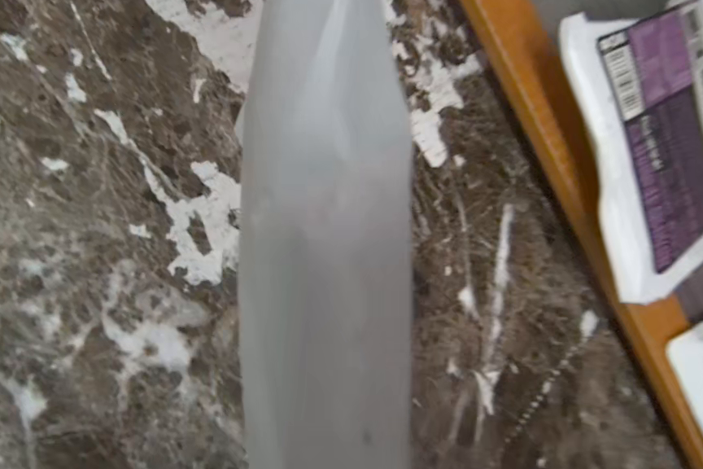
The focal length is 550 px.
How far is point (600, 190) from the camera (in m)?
0.201
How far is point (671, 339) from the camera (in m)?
0.206
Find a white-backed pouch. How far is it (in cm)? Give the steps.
Location: (657, 77)
Endpoints: (643, 19), (699, 264)
Size in the image = sqrt((699 - 643)**2 + (264 - 19)**2) = 251 px
Physical size ~ 8.5 cm
Depth = focal length * physical size / size in the image = 550 * 8.5 / 251 = 18.6 cm
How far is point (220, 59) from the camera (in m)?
0.176
